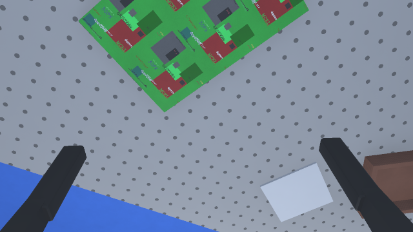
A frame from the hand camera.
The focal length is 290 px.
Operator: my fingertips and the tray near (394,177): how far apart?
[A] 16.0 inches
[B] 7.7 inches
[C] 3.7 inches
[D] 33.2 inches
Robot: A
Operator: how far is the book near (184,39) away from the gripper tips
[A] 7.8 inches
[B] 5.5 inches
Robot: A
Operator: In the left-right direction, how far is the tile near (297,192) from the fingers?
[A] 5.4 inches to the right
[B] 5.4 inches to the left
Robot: A
